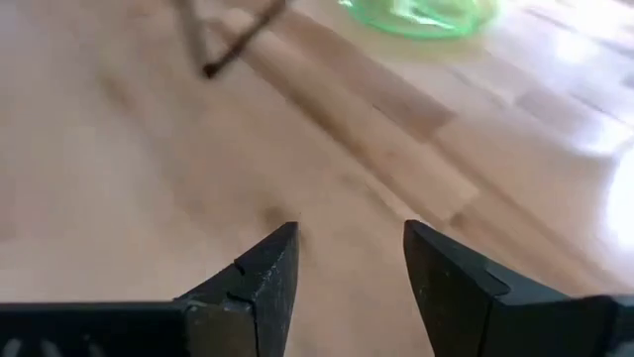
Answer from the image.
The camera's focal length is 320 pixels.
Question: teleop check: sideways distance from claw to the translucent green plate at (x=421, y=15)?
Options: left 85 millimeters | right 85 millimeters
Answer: right 85 millimeters

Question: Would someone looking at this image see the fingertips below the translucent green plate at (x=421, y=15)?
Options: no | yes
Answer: yes

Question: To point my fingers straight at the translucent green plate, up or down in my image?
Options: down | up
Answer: up

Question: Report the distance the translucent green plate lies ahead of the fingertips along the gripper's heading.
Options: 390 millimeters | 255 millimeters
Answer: 255 millimeters

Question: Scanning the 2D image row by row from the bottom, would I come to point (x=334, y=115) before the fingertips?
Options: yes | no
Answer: no

